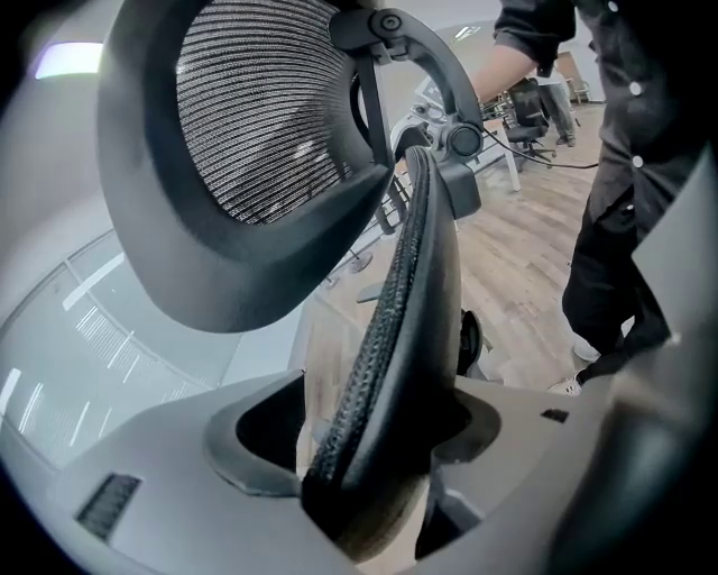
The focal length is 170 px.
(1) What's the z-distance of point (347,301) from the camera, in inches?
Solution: Close to 74.3 in.
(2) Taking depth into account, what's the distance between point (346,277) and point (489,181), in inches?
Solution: Just about 87.8 in.
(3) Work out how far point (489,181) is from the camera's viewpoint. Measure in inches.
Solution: Maybe 60.9 in.
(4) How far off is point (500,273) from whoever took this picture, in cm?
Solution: Looks like 92.5 cm.
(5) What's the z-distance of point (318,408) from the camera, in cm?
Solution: Around 125.2 cm.
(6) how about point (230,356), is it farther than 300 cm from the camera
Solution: no
